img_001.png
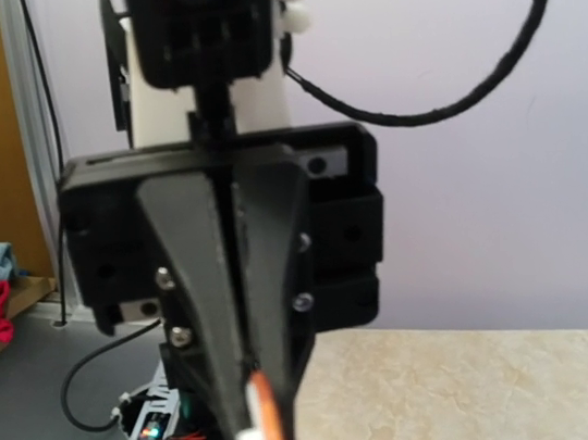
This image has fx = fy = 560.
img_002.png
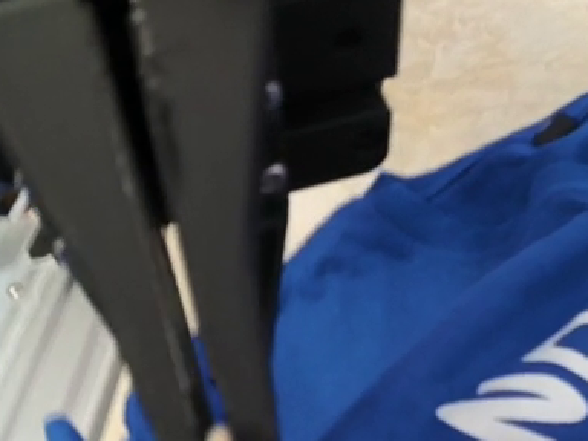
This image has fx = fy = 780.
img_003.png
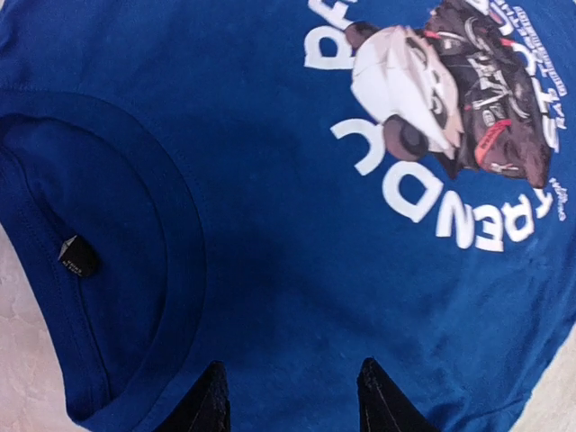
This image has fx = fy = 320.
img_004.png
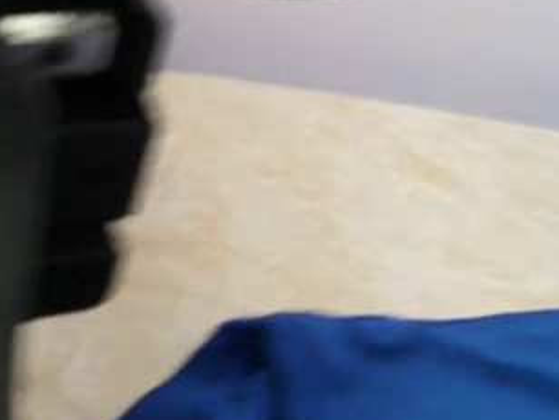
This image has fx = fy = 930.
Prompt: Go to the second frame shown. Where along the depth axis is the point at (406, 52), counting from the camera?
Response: about 0.446 metres

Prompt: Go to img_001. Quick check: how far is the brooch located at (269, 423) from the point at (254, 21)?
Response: about 0.093 metres

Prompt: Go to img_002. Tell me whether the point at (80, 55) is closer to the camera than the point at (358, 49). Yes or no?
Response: yes

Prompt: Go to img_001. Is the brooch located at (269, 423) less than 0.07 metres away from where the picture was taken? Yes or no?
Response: no

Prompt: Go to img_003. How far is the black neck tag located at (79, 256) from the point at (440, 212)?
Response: about 0.176 metres

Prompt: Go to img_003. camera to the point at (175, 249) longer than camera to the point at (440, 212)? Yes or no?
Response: no

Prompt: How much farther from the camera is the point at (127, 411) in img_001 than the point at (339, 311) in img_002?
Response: 0.311 metres

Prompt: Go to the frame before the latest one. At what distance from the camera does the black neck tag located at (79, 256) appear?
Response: about 0.115 metres

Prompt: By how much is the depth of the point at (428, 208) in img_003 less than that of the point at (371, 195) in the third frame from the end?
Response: 0.143 metres

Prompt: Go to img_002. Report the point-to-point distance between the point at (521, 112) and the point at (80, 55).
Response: about 0.290 metres

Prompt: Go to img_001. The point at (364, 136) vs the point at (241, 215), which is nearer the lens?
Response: the point at (241, 215)

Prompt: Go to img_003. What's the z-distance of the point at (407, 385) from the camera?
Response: about 0.146 metres

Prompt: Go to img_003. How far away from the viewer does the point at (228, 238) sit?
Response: about 0.131 metres

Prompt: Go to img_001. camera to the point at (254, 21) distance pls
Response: about 0.131 metres

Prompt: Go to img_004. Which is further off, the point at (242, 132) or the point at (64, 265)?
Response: the point at (242, 132)

